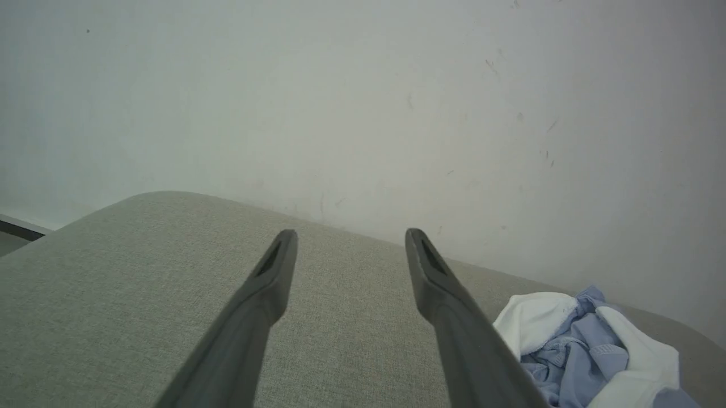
[INFO] the surface at (186, 160) depth beyond the surface at (256, 304) (cm): 53.2
[INFO] real distance the garment at (590, 345) to the surface at (256, 304) (cm): 29.6
[INFO] camera-to-garment at (590, 345) distance (cm): 23.4
[INFO] sensor-to-surface at (101, 68) distance (cm): 54.1
[INFO] depth of the surface at (612, 343) (cm): 22.8
[INFO] the surface at (396, 105) depth from viewpoint (cm): 52.4
